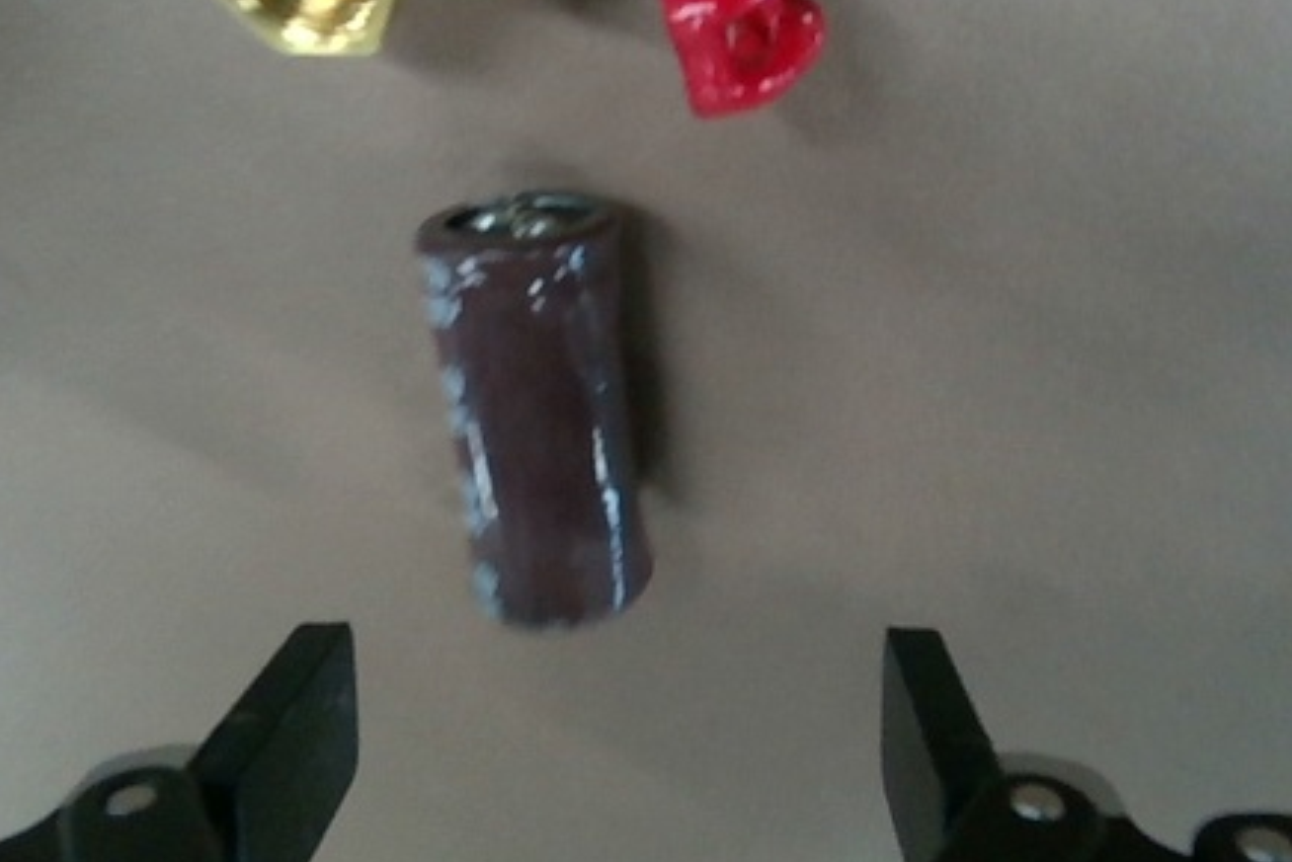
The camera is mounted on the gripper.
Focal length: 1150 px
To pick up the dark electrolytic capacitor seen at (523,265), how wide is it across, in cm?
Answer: 2.5 centimetres or so.
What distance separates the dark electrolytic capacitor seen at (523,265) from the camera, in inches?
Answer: Approximately 6.2 inches.
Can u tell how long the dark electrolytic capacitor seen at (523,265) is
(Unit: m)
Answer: It's 0.065 metres long.
